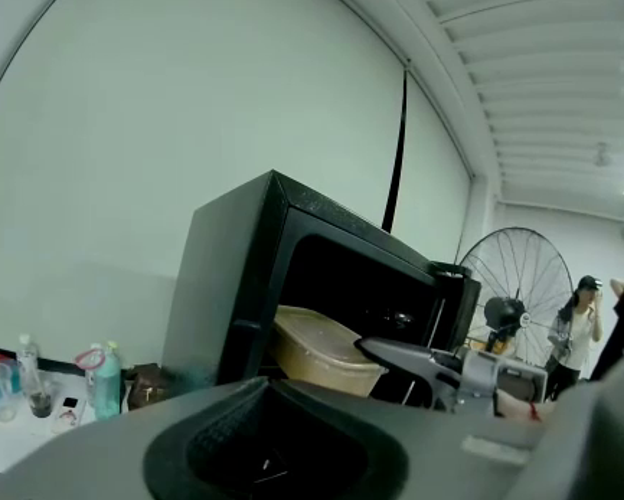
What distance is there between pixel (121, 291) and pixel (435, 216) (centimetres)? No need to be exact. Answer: 209 cm
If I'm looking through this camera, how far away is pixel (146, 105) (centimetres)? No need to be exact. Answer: 47 cm
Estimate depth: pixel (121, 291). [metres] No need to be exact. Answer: 0.47 m
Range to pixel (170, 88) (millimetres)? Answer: 508 mm
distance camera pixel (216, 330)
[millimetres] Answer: 142 mm
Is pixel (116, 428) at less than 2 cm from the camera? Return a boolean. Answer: false
